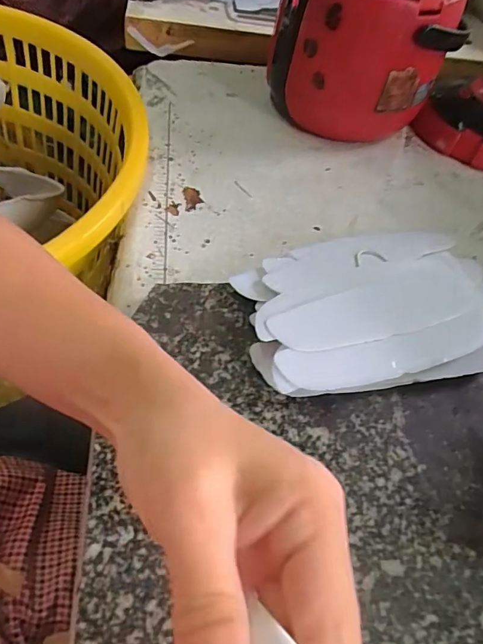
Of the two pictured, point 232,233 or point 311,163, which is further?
point 311,163

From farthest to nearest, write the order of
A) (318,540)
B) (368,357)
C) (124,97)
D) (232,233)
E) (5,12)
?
1. (5,12)
2. (124,97)
3. (232,233)
4. (368,357)
5. (318,540)

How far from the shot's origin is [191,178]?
47.1 cm

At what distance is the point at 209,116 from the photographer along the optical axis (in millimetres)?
534

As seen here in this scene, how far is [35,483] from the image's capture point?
1.285ft

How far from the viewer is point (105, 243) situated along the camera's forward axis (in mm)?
421

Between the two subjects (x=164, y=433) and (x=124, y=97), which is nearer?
(x=164, y=433)

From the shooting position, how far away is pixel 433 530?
29.7cm

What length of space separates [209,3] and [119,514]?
63.4cm

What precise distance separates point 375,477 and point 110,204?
29.1 cm

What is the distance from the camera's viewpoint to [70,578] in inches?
13.98

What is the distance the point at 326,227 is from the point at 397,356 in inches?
6.77

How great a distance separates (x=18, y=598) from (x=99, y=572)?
11.5cm

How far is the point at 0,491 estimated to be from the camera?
36.7cm

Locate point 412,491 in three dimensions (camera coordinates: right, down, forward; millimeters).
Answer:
(106, 105, 308)

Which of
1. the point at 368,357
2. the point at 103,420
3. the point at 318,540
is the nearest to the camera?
the point at 318,540

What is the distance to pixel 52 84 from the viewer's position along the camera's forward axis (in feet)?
1.89

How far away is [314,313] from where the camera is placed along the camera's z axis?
1.123 feet

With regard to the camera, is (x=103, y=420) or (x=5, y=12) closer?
(x=103, y=420)

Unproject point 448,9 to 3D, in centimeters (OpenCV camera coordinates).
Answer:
(19.3, -29.3, 43.4)

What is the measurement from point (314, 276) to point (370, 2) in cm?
27.3

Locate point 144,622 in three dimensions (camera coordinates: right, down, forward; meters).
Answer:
(-0.049, 0.152, 0.252)

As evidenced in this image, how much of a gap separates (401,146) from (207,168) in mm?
238
